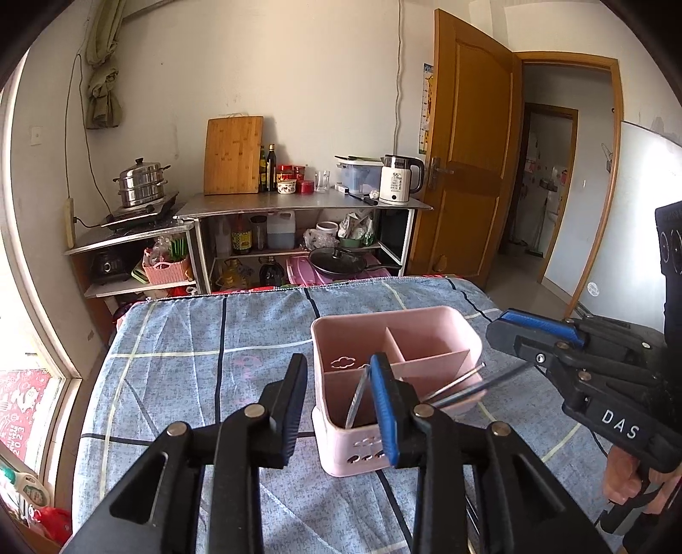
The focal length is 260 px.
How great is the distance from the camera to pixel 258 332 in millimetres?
394

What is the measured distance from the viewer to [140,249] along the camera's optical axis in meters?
1.00

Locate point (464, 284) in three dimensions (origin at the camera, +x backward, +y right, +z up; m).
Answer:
(-0.567, 0.301, 0.022)

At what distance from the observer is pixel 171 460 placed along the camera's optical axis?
0.170ft

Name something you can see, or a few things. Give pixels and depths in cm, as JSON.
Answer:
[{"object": "blue-checked table", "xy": [170, 362], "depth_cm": 32.1}]

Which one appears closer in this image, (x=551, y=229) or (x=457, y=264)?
(x=457, y=264)

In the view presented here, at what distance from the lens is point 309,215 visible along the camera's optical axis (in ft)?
4.94

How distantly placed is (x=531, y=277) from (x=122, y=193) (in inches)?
138.82

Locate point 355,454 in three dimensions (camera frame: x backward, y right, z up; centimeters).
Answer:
(-20.1, 1.7, -14.2)

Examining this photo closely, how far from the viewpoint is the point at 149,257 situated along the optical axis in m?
0.95

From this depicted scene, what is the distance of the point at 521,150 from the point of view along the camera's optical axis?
7.181ft

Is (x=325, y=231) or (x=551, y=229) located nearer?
(x=325, y=231)

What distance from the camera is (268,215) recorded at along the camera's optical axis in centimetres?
133.9

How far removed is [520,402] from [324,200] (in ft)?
3.65

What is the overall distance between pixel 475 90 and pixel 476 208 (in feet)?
2.51

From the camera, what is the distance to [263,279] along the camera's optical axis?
5.050 ft

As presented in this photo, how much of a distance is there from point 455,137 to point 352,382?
57.17 inches

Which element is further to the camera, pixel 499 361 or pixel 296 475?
pixel 499 361
